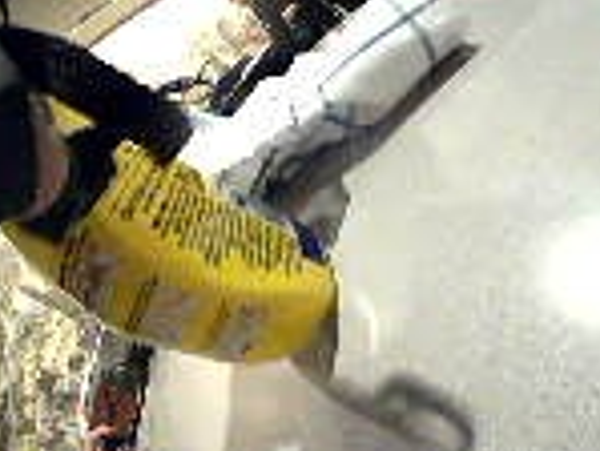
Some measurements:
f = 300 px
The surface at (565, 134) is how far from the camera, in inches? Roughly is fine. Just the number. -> 3
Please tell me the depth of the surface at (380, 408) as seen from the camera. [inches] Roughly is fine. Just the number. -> 3
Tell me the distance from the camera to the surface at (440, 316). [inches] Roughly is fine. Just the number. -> 3
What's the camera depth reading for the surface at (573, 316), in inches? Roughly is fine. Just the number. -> 2
